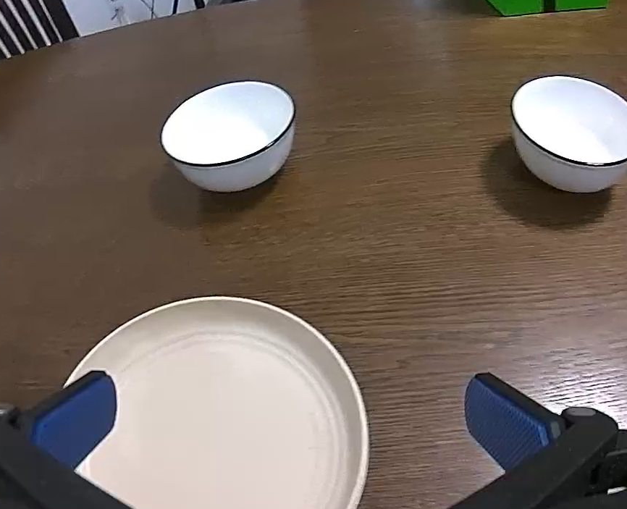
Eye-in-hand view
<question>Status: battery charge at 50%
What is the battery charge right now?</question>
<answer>The battery charge is at 50%.</answer>
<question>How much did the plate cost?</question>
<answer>I can't tell the plate's price from a photo.</answer>
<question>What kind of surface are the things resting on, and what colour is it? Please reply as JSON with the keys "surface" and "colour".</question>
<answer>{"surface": "wooden table", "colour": "brown"}</answer>
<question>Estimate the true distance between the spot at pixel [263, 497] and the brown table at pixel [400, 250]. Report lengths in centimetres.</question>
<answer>21</answer>
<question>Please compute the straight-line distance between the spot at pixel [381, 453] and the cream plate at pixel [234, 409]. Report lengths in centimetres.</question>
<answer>10</answer>
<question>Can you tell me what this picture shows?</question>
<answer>Two white bowls with dark rims and a round cream plate sit on a brown wood-grain table, with a gripper's blue-padded fingers at the lower edges and part of a green object at the top.</answer>
